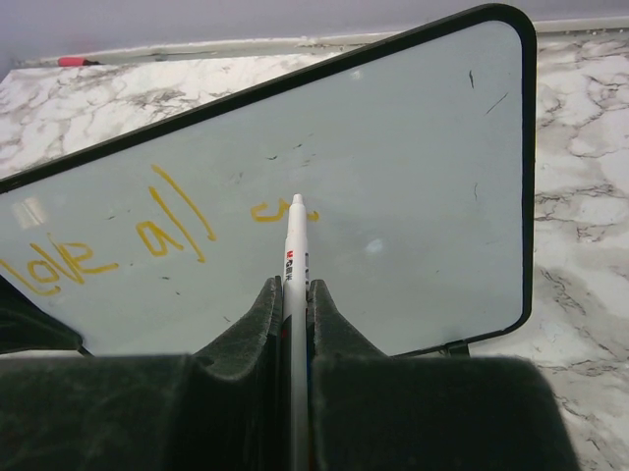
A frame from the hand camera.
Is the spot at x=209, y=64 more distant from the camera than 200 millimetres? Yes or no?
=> Yes.
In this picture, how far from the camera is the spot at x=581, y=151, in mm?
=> 338 millimetres.
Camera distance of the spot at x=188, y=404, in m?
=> 0.042 metres.
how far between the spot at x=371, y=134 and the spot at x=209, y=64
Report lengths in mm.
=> 464 millimetres.
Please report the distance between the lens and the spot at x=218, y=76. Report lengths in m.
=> 0.531 metres.
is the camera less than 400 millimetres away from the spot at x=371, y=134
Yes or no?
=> Yes.
